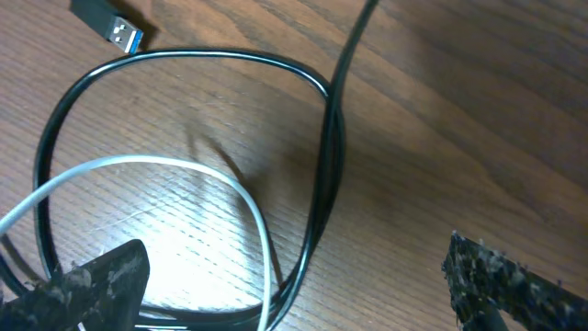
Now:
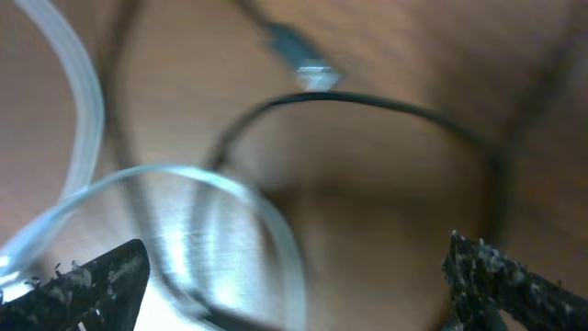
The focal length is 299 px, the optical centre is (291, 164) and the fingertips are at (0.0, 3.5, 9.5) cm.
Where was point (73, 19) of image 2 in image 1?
out of view
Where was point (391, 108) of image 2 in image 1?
[213, 55]
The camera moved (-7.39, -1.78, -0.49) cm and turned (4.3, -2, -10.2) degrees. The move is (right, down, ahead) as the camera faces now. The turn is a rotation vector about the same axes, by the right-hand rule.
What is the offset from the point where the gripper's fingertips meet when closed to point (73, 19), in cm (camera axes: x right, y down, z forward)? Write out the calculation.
Match in image 1: out of view, so can't triangulate
Depth by eye: about 17.1 cm
Right of the camera: about -12.6 cm
Down from the camera: about -8.4 cm
From the fingertips = (right, down, depth) - fingertips = (-12.6, -8.4, 17.1) - (0.0, 3.5, 9.5) = (-12.6, -11.9, 7.6) cm
If I closed now, would that point be between the fingertips? no
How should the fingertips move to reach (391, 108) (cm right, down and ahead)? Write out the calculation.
Match in image 1: (213, 55)
Lens distortion: small
Corrected for the turn = (213, 55) rotated by (-4.3, 2, 10.2) degrees = (244, 70)
Parallax in x = 244 - 391 = -147 px
Pixels from centre = 244 - 291 = -47 px
Depth = (focal length * move right - pixels from centre * move ahead) / parallax = (299 * (-7.39) - (-47) * (-0.49)) / (-147) = (-2209.61 - 23.03) / (-147) = -2232.64 / (-147) = 15.2 cm
Right of the camera = (x - centre x) * depth / focal length = (391 - 291) * 15.2 / 299 = 5.1 cm
Down from the camera = (y - centre y) * depth / focal length = (108 - 164) * 15.2 / 299 = -2.8 cm
From the fingertips = (right, down, depth) - fingertips = (5.1, -2.8, 15.2) - (0.0, 3.5, 9.5) = (5.1, -6.3, 5.7) cm
If I closed now, would that point be between the fingertips? no
